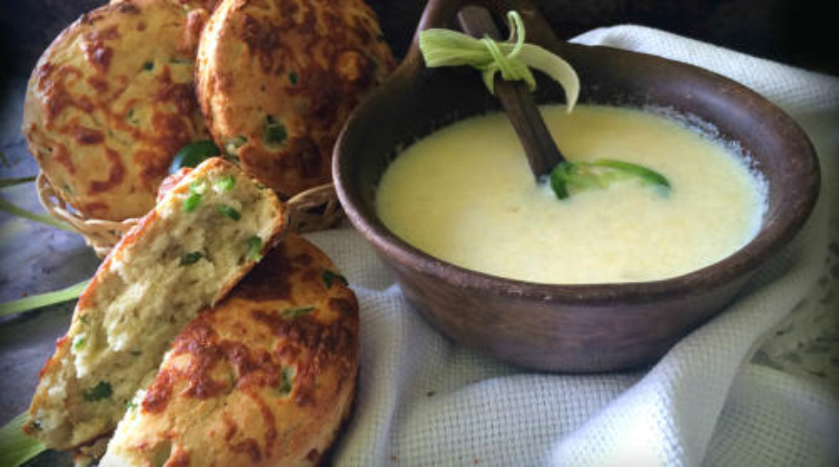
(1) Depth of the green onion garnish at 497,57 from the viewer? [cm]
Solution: Estimated at 47.9 cm.
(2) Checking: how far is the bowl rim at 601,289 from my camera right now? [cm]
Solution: Close to 37.8 cm.
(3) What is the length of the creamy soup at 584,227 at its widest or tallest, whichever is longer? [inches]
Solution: I make the creamy soup at 584,227 about 5.9 in.
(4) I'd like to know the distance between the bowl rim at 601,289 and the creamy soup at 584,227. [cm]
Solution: Straight line: 6.0 cm.
